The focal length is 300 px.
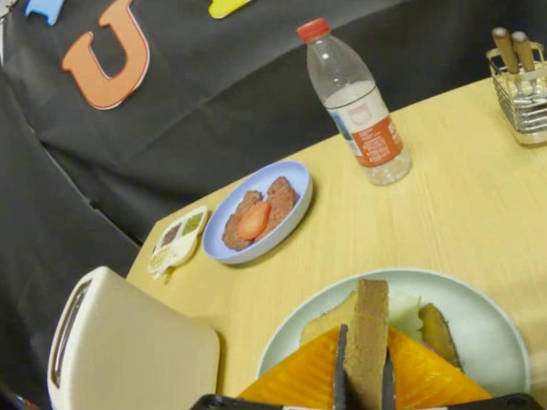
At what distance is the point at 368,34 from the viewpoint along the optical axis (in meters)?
0.508

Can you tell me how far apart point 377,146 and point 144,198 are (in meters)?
0.781

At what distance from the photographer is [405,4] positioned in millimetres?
439

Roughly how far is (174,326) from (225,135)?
1.857ft

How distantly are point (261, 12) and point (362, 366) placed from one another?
699 millimetres

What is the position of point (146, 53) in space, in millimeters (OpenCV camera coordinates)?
(-367, -418, 631)

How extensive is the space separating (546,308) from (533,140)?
22.1 cm

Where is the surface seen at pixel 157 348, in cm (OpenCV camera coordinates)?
(-12.2, 14.7, 23.6)

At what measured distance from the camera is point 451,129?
36.9 centimetres

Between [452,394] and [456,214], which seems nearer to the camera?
[452,394]

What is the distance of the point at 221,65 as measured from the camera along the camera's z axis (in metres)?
0.625

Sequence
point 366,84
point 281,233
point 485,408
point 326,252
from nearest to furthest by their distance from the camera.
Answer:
point 485,408
point 366,84
point 326,252
point 281,233

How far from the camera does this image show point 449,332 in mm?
160

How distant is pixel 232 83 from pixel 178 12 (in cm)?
27.0

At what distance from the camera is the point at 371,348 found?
102mm

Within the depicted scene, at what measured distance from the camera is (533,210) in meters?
0.193

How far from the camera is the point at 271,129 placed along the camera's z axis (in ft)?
2.287

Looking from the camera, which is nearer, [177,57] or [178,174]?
[177,57]

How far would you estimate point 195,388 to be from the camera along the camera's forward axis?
0.769 feet

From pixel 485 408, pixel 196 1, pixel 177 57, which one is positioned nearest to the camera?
pixel 485 408

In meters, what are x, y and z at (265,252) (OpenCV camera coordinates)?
(-0.013, 0.070, 0.391)

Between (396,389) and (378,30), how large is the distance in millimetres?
658

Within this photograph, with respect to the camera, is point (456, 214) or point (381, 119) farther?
point (381, 119)
